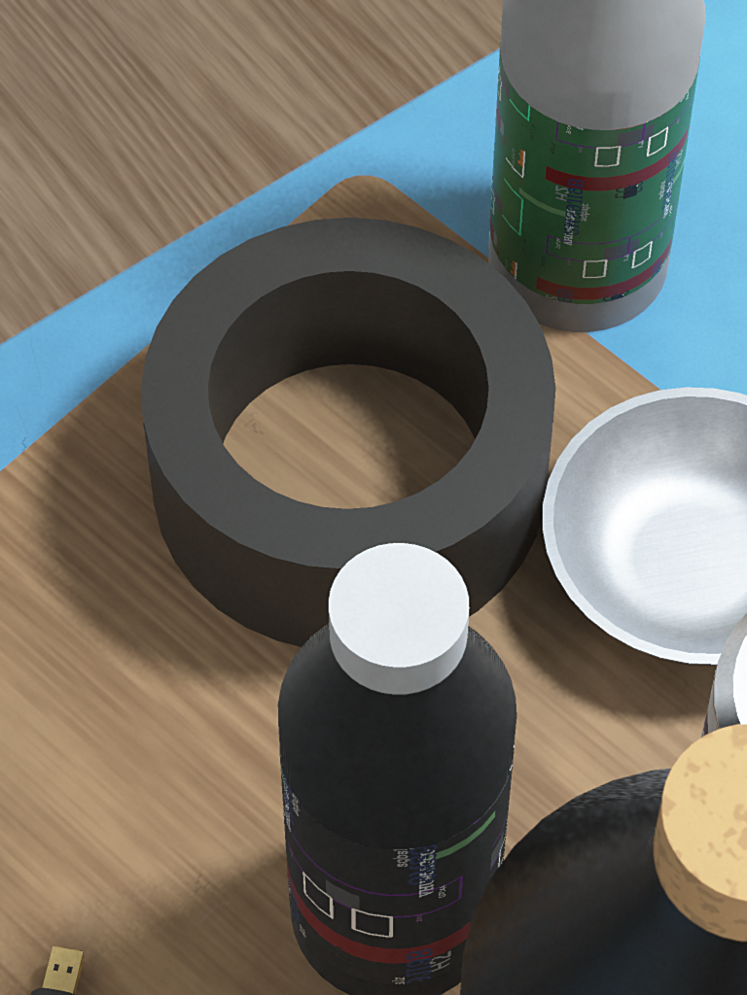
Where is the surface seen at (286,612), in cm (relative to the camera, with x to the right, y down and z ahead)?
(-2.4, 3.1, 80.4)

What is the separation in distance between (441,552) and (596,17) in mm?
144

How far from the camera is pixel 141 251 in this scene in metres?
2.021

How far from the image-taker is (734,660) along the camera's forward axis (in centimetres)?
68.1

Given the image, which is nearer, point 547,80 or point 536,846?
point 536,846

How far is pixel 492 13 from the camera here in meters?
2.124

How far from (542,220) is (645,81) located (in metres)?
0.068

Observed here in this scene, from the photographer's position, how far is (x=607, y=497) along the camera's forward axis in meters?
0.834

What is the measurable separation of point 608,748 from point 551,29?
0.193 meters

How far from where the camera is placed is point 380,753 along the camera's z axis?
65.5cm

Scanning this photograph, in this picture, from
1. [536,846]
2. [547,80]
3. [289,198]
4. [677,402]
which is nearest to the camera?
[536,846]

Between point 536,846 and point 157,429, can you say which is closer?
point 536,846

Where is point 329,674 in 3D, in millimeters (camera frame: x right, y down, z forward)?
(-10, 39, 654)

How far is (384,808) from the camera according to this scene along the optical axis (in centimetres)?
66.4

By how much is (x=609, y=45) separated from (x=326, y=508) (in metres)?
0.141

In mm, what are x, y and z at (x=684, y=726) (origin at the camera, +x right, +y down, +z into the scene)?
(84, 62, 808)

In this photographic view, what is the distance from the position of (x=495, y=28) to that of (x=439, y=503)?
1373mm

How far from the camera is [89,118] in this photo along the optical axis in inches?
81.79

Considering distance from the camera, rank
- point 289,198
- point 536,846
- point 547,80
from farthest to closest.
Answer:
point 289,198
point 547,80
point 536,846

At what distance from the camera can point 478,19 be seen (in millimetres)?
2121

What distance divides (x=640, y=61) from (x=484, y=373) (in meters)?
0.098

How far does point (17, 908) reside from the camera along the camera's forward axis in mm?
781
